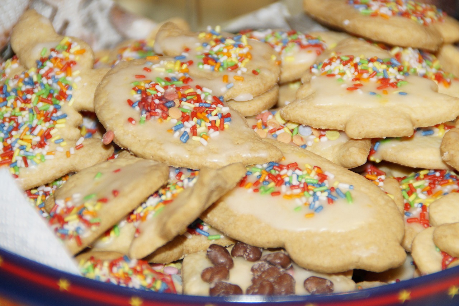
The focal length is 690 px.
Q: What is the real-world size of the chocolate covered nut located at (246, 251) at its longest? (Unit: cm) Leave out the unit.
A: 1.1
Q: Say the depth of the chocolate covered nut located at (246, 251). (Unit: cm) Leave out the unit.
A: 26.1
